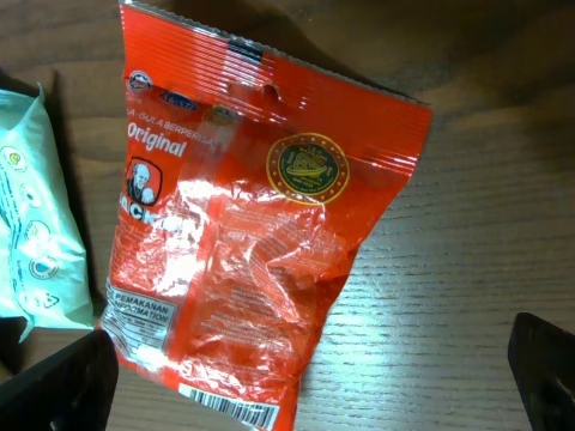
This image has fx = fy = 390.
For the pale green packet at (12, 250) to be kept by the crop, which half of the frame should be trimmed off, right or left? Right
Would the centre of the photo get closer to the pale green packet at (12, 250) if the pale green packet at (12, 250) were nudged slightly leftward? No
